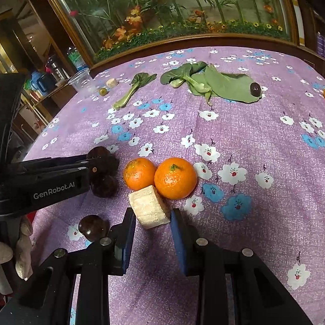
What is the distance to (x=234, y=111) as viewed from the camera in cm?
18.5

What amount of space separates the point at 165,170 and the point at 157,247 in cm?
6.4

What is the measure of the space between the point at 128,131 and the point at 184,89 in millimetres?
129

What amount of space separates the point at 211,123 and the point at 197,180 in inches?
3.23

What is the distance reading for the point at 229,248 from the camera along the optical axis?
0.317 ft

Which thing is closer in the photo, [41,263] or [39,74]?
[41,263]

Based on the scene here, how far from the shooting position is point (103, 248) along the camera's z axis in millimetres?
68

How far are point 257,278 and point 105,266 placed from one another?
3.00 inches

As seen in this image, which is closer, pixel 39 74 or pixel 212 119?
pixel 212 119

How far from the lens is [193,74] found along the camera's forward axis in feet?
0.881

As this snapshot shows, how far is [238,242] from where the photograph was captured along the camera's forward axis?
9.7 cm

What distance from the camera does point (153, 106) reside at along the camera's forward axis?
24.4 centimetres

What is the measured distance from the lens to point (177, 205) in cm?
13.1

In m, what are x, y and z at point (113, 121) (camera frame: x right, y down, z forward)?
(-0.083, -0.073, 0.251)

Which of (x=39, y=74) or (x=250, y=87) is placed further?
(x=39, y=74)

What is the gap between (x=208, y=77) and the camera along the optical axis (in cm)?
22.6

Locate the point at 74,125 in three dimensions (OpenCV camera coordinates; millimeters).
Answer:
(-201, -90, 308)

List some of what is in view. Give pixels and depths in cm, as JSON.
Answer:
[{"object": "pale cut chunk", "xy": [150, 208], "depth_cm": 11.2}]
